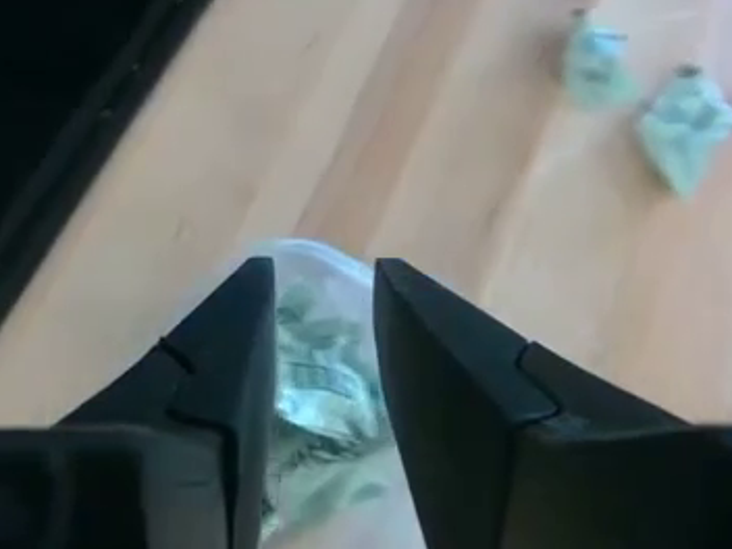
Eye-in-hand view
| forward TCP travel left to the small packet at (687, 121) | 163mm. |
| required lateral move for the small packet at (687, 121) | Right. |
